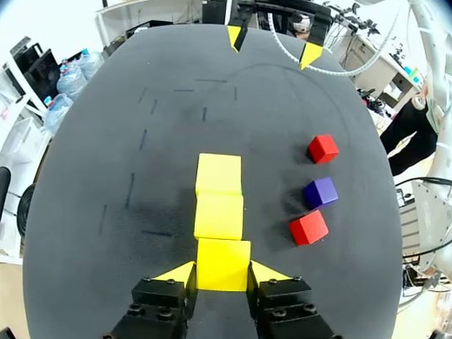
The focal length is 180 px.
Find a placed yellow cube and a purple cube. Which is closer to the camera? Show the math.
Placed yellow cube: pixel (219, 212), depth ≈ 11.3 cm
Purple cube: pixel (320, 192), depth ≈ 19.3 cm
Comparison: 11.3 < 19.3
Closer: placed yellow cube
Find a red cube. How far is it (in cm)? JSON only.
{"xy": [309, 229], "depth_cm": 17.9}
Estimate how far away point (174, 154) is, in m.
0.231
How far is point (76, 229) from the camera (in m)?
0.186
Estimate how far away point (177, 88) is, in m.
0.276
